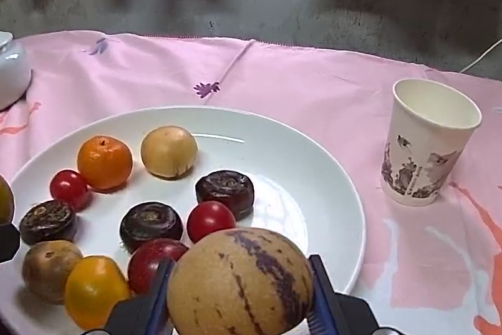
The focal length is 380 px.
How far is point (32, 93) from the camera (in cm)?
42.6
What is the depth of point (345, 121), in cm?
37.5
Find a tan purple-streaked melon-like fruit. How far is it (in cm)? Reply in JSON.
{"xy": [239, 302], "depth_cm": 8.7}
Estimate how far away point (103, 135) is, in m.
0.321
